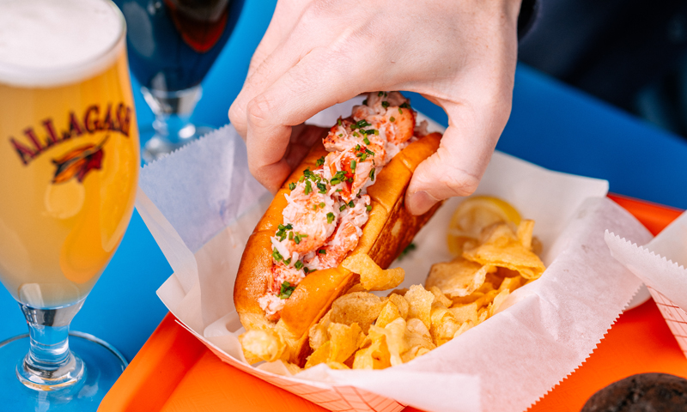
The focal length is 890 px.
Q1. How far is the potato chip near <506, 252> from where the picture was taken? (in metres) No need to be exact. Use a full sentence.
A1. The camera is separated from the potato chip near <506, 252> by 0.44 metres.

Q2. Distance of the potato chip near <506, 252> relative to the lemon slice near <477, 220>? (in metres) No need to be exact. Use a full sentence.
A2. The Euclidean distance from the lemon slice near <477, 220> to the potato chip near <506, 252> measures 0.06 metres.

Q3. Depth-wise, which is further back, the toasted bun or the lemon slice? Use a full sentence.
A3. Of the toasted bun and the lemon slice, the one sitting further away is the lemon slice.

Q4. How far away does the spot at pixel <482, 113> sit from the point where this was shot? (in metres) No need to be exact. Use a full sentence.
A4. The distance from the camera to the spot at pixel <482, 113> is 0.41 metres.

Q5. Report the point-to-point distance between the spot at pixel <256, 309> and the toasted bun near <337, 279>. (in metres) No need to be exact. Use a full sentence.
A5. As the crow flies, the spot at pixel <256, 309> to the toasted bun near <337, 279> is 0.04 metres.

